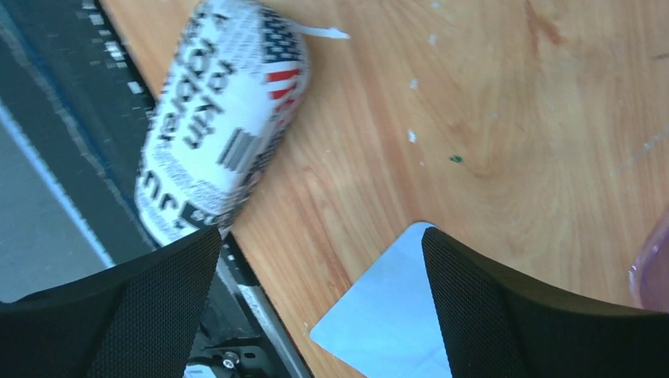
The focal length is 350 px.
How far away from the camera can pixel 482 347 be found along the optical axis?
0.090 meters

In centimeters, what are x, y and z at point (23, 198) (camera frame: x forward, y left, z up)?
(28.8, 26.0, -0.8)

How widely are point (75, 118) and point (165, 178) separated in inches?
4.14

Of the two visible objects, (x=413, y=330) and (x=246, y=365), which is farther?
(x=246, y=365)

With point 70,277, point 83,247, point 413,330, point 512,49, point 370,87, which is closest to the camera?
point 512,49

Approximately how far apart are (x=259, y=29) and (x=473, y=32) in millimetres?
93

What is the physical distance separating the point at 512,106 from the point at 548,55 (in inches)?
0.97

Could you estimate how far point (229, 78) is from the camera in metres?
0.153

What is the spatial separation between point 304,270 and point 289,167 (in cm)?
7.6

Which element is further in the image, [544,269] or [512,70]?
[544,269]

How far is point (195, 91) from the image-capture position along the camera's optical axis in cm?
16.1

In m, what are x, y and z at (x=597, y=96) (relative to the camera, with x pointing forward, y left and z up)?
(0.150, -0.114, 0.040)

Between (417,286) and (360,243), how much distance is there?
45 mm

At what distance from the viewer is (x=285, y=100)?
0.521ft

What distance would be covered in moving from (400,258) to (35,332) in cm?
18.0

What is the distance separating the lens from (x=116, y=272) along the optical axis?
0.301ft

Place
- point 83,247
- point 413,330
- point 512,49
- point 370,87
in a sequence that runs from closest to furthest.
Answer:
point 512,49 < point 370,87 < point 413,330 < point 83,247

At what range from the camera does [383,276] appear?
0.222 meters

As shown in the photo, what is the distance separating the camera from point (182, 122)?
0.559 ft

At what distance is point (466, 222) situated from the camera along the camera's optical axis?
191 millimetres

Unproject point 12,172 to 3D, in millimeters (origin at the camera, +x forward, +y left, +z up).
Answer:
(277, 259, 13)

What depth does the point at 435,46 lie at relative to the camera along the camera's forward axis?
0.159 metres
